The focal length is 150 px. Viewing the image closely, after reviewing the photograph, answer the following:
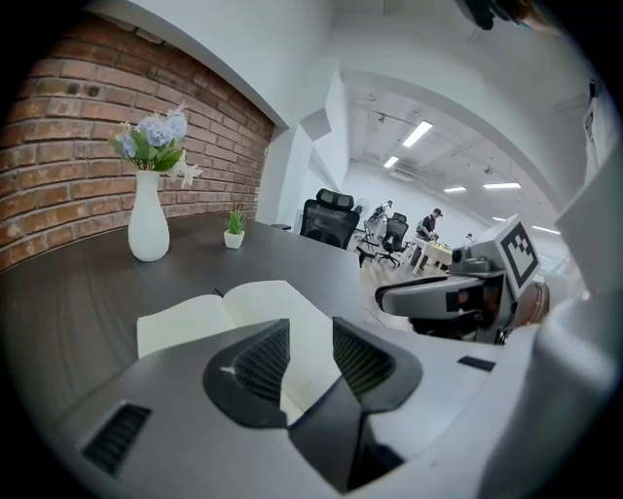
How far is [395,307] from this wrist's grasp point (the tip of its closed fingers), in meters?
0.078

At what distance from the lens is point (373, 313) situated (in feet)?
4.819

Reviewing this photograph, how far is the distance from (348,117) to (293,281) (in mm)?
3851

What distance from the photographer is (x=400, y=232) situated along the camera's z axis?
2843mm

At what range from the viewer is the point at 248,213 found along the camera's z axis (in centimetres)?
106.1

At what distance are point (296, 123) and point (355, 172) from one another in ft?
14.817

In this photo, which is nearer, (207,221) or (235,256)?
(235,256)

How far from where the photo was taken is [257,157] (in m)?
0.914

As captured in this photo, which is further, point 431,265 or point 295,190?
point 431,265

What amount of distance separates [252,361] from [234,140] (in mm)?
1003

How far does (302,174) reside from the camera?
129.8 centimetres

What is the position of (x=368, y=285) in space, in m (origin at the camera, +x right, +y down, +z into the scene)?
(0.826, 0.530, 2.061)

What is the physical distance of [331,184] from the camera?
12.066 feet

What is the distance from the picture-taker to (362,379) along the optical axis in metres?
0.064

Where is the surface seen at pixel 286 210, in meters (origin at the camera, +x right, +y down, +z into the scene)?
(-0.227, -0.346, 1.253)

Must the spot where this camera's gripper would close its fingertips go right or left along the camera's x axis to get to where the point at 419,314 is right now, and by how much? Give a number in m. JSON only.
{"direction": "right", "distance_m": 0.094}

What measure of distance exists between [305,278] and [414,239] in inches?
149.71

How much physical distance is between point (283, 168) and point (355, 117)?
3119 millimetres

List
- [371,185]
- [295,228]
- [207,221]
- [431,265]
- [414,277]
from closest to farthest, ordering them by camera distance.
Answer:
[207,221]
[295,228]
[414,277]
[431,265]
[371,185]

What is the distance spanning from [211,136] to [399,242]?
3395mm

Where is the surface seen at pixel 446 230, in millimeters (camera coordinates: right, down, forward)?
(5147, -727, 4477)

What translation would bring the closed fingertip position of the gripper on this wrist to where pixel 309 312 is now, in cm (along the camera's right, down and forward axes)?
(-1.5, 6.5, 15.3)

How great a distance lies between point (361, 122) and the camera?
2.741 meters

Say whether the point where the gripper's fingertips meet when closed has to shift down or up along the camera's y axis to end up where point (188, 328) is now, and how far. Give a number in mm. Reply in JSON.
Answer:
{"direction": "down", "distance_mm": 54}

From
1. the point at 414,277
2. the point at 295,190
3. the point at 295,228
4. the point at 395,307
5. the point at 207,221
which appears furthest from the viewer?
the point at 414,277

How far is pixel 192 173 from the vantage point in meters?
0.268

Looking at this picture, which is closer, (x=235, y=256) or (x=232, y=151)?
(x=235, y=256)
